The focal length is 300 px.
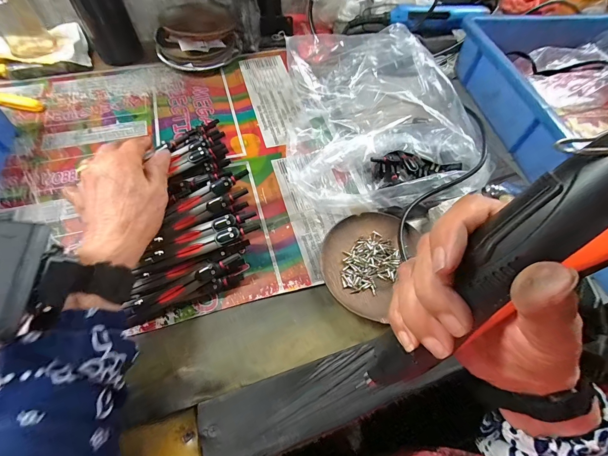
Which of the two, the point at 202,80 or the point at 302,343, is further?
the point at 202,80

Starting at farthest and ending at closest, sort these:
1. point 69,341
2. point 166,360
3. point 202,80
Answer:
point 202,80
point 166,360
point 69,341

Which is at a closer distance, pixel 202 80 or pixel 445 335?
pixel 445 335

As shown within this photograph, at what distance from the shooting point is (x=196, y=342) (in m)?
0.271

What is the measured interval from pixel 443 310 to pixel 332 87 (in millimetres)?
373

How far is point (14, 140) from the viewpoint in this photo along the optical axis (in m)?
0.381

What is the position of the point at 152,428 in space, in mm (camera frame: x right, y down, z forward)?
(-117, 154, 234)

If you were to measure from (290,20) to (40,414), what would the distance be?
59.9 cm

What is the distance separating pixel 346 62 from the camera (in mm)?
426

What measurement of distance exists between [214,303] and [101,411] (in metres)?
0.114

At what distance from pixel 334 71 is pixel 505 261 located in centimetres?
39.0

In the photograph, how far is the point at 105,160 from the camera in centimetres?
25.3

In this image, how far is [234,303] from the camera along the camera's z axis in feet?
0.952

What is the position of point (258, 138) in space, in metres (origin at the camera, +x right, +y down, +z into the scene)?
(-0.060, -0.120, 0.407)

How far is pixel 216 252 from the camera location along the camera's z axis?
0.286 meters

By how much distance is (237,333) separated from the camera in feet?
0.907

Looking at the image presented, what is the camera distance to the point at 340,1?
0.500 m

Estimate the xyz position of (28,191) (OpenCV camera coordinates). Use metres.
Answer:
(-0.313, -0.041, 0.346)

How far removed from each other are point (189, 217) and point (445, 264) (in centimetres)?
24.4

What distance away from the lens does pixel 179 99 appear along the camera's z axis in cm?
44.3

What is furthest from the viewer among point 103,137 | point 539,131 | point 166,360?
point 103,137

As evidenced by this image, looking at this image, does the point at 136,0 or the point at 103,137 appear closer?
the point at 103,137

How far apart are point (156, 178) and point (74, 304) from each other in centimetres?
12.3
